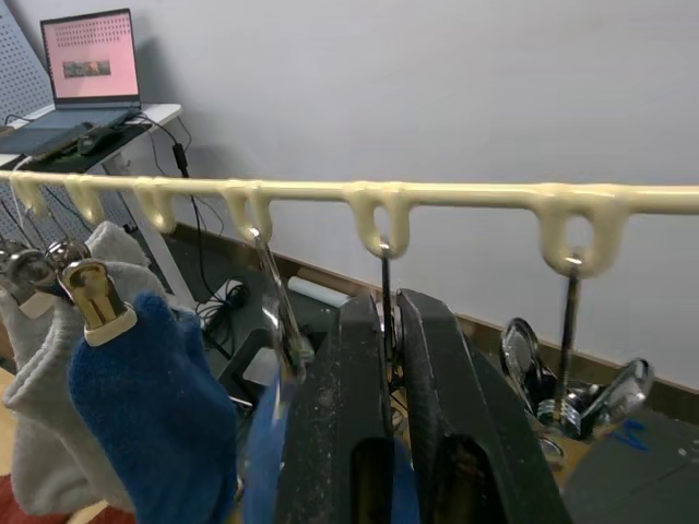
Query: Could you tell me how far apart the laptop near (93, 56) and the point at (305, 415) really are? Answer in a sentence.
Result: distance from the laptop near (93, 56) to the point at (305, 415) is roughly 136.5 cm
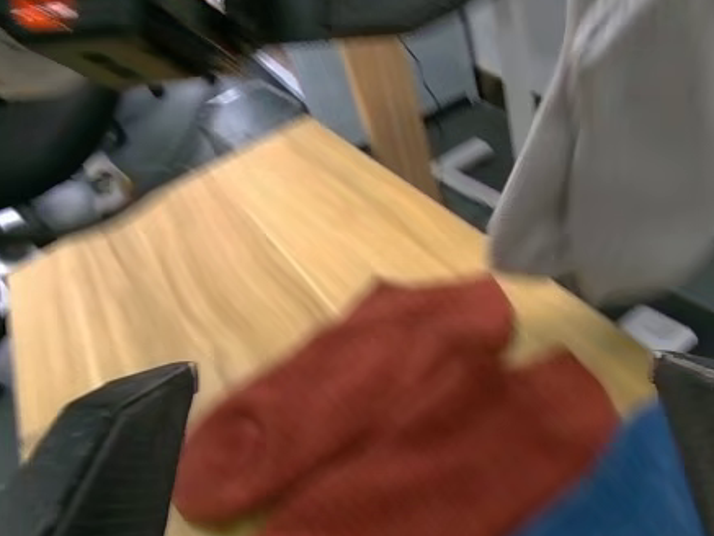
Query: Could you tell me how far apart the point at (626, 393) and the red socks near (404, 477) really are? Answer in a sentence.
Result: distance from the point at (626, 393) to the red socks near (404, 477) is roughly 11.3 cm
